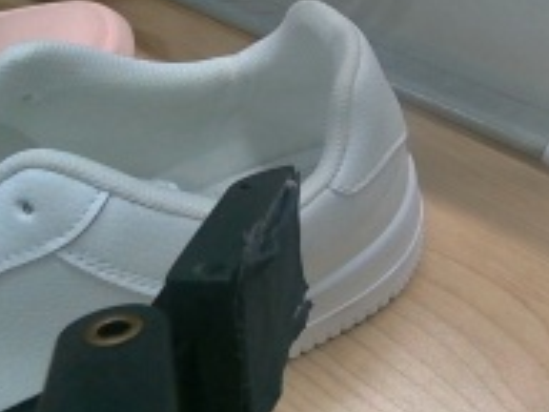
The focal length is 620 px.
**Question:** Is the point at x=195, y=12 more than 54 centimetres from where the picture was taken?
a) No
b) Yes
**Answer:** a

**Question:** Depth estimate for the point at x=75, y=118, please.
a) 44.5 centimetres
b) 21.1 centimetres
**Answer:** b

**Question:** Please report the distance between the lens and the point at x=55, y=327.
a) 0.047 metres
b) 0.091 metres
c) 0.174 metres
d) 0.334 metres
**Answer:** c

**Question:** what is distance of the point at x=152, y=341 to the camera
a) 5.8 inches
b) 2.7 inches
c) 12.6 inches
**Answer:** b

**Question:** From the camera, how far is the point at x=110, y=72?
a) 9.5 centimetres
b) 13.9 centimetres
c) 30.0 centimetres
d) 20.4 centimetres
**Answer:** d

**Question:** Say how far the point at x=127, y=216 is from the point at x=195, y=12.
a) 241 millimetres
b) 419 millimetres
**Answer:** a

